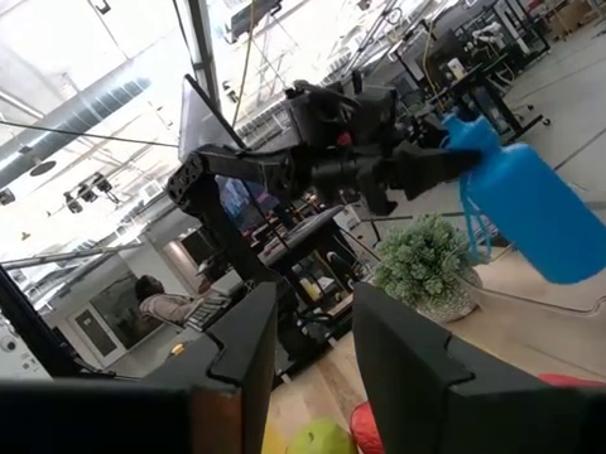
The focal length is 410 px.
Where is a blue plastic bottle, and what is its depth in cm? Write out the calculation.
Location: (518, 191)
Edges: (448, 117), (595, 274)
Apparent size = √((595 - 448)² + (274 - 117)²) = 215 px
True size ≈ 20.3 cm
Distance from the camera = focal length · true size / apparent size = 410 · 20.3 / 215 = 38.7 cm
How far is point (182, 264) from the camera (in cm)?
461.6
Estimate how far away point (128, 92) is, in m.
3.26
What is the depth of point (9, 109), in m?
3.05
